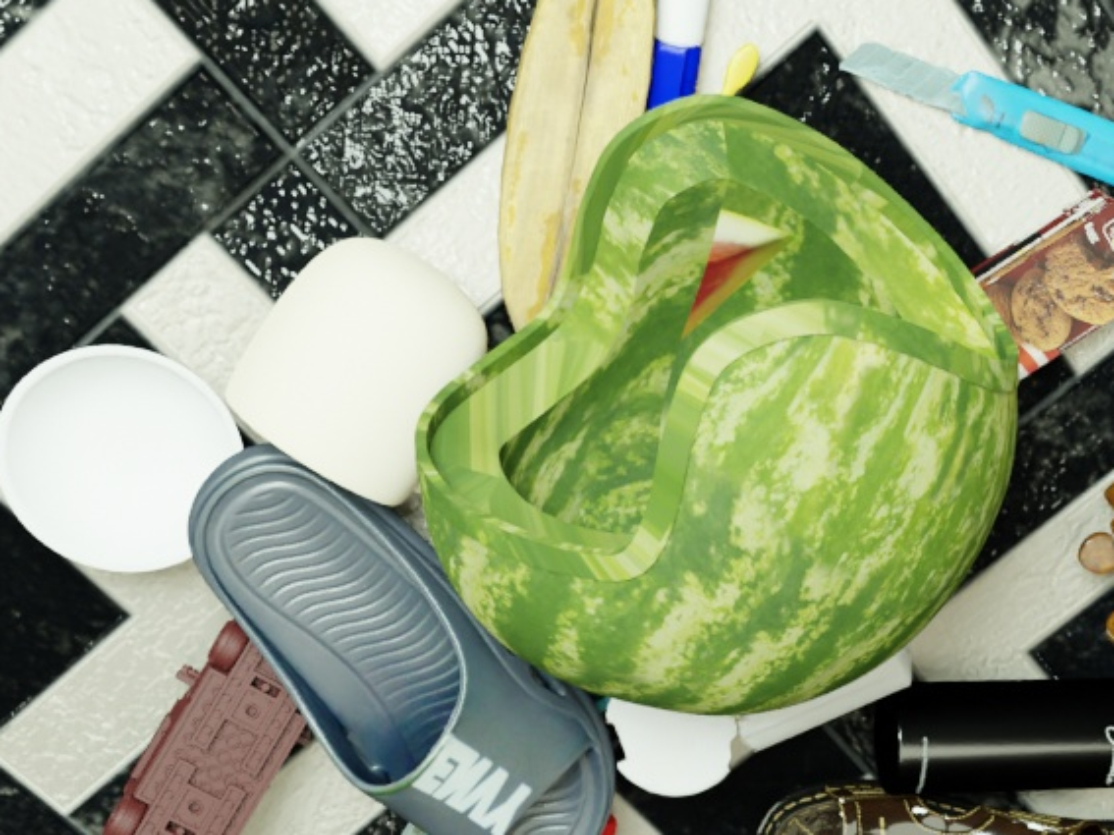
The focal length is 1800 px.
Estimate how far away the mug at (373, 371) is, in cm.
82.8
